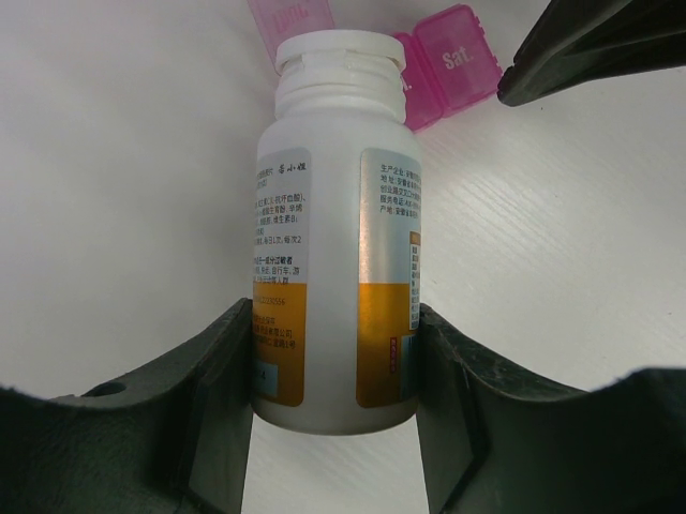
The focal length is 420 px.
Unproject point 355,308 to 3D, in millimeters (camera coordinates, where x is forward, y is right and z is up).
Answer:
(106, 3, -12)

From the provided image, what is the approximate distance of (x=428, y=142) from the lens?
0.19m

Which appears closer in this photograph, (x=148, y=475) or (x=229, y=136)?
(x=148, y=475)

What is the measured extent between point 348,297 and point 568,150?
6.12 inches

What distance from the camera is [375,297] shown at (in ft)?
0.35

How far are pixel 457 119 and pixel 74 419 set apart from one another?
0.19 meters

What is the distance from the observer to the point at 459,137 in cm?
19.6

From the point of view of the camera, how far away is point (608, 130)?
20.1 centimetres

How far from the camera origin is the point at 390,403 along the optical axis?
0.11 meters

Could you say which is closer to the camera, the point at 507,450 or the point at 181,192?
the point at 507,450

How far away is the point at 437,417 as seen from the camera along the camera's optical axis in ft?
0.34

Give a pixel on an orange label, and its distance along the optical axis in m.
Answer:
(383,321), 0.108 m

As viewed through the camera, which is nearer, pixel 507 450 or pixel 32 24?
pixel 507 450

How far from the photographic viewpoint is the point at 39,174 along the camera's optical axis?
0.593 ft

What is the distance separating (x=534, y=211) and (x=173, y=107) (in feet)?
0.57

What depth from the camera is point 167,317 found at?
187 mm

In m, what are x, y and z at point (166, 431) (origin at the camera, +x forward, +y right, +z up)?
(0.065, -0.028, -0.027)

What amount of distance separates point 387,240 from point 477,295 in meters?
0.11
